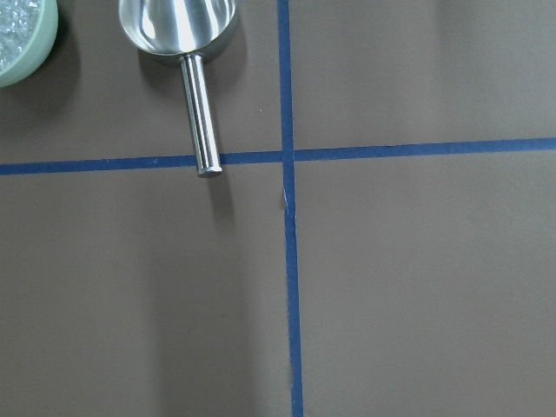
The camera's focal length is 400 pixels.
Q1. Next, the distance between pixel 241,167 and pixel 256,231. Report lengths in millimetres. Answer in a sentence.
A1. Taking depth into account, pixel 241,167 and pixel 256,231 are 58mm apart.

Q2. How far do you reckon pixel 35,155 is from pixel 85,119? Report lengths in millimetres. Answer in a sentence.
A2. The estimated distance from pixel 85,119 to pixel 35,155 is 57mm.

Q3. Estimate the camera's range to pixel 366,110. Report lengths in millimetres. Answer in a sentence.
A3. In camera coordinates, pixel 366,110 has a depth of 347mm.

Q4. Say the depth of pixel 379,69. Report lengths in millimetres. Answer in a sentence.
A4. Looking through the camera, pixel 379,69 is about 346mm away.

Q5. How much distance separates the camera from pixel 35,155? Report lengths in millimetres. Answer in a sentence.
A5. Pixel 35,155 appears at a camera distance of 361mm.

